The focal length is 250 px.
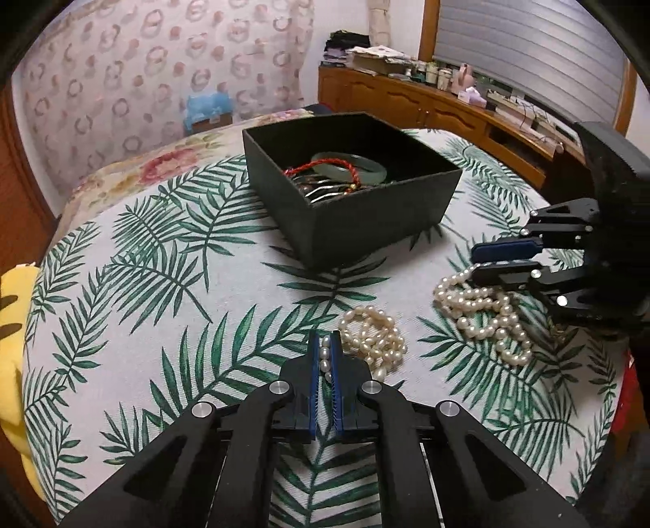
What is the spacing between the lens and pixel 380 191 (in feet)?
0.415

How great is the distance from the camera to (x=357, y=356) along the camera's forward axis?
0.409 ft

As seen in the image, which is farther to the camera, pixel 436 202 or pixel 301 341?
pixel 436 202

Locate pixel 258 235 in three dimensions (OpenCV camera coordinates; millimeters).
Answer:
(-49, -30, 178)

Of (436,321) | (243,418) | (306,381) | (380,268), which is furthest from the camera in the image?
(380,268)

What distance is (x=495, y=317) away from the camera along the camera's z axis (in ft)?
0.446

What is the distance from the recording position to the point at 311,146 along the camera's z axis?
0.703 feet

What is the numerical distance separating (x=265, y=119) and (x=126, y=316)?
4.215ft

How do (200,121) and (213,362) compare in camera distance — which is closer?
(213,362)

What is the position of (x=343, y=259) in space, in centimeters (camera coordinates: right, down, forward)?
(1.2, -1.1, 16.0)

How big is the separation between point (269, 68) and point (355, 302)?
2111mm

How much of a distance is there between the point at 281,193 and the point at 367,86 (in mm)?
1794

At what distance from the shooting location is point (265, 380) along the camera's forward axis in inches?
4.65

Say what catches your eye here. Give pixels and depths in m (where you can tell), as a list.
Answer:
- leaf-print cloth (162, 293): 0.144 m
- small pearl bracelet (375, 333)
- green bangle (365, 168)
- yellow plush toy (12, 325)
- red cord bracelet (320, 166)
- dark open box (427, 195): 0.153 m

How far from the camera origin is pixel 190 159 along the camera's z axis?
0.838 meters

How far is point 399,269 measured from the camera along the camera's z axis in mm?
166

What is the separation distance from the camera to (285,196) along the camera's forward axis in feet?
0.455

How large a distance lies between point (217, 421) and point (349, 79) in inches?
81.64
